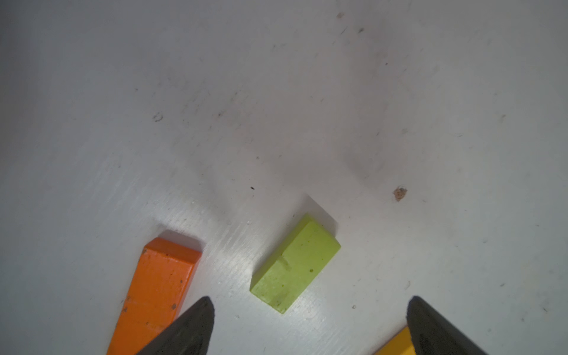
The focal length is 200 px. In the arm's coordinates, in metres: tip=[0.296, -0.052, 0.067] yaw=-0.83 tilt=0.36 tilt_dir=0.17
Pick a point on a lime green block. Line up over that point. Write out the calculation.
Lime green block: pixel (308, 248)
Where the gripper would land: (288, 258)
Offset right in the picture ~ 0.015 m
Offset up in the picture ~ 0.006 m
Picture right, in the arm's axes = (cos(yaw), sin(yaw)) = (cos(-0.83), sin(-0.83)) = (0.675, -0.738)
Picture up, in the arm's axes = (-sin(yaw), cos(yaw)) = (0.738, 0.675)
Move = offset right * picture right + offset up * picture up = 0.015 * (0.675, -0.738) + 0.006 * (0.738, 0.675) = (0.015, -0.007) m
New position = tip + move = (0.296, -0.052) + (0.015, -0.007) = (0.311, -0.059) m
Distance to move = sqrt(0.015**2 + (-0.007)**2) = 0.017 m
Lined up before the move (within 0.02 m)? 0.017 < 0.02, so yes
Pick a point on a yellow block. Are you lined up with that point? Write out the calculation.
Yellow block: pixel (399, 343)
Where the gripper would land: (288, 258)
Offset right in the picture ~ 0.094 m
Offset up in the picture ~ -0.083 m
Picture right, in the arm's axes = (cos(yaw), sin(yaw)) = (cos(-0.83), sin(-0.83)) = (0.675, -0.738)
Picture up, in the arm's axes = (-sin(yaw), cos(yaw)) = (0.738, 0.675)
Move = offset right * picture right + offset up * picture up = 0.094 * (0.675, -0.738) + (-0.083) * (0.738, 0.675) = (0.002, -0.125) m
New position = tip + move = (0.296, -0.052) + (0.002, -0.125) = (0.298, -0.177) m
Distance to move = sqrt(0.002**2 + (-0.125)**2) = 0.125 m
Lined up (within 0.02 m)? 0.125 >= 0.02, so no
